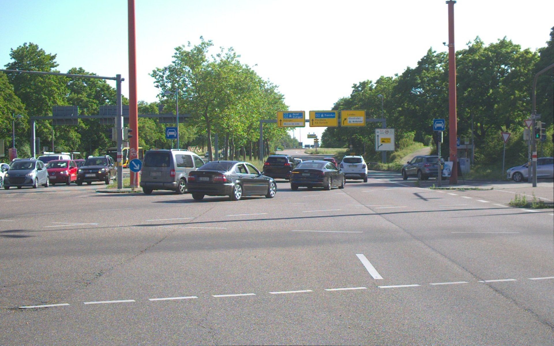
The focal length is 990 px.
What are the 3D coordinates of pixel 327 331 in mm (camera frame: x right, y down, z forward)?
(471, 1467, 8994)

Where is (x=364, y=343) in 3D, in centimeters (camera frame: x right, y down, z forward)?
(76, 147, 840)

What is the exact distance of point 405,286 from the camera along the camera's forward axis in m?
12.1

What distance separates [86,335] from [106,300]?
6.68 feet

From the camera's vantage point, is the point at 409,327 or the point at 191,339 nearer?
the point at 191,339

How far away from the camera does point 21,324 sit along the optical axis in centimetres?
933

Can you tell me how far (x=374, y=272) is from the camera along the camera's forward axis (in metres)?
13.2

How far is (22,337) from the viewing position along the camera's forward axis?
8.67 meters

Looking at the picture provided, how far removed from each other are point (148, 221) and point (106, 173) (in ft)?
104

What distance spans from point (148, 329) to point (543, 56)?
66632 millimetres

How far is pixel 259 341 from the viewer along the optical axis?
8400 millimetres

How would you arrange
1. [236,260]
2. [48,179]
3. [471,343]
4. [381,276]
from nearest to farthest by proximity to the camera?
1. [471,343]
2. [381,276]
3. [236,260]
4. [48,179]

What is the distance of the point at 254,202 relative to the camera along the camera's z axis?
3212 cm

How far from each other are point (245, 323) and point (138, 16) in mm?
40011

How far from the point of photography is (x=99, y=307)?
10.3 m

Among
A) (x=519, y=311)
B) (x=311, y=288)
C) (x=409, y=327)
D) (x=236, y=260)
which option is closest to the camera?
(x=409, y=327)

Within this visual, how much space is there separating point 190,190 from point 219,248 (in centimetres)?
1739

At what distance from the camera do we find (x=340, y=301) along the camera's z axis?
10.8 m

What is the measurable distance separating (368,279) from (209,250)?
13.1 ft

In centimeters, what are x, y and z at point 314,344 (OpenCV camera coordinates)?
(33, 146, 826)

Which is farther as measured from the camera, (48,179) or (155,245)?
(48,179)

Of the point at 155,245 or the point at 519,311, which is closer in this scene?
the point at 519,311

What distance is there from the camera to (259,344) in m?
8.28
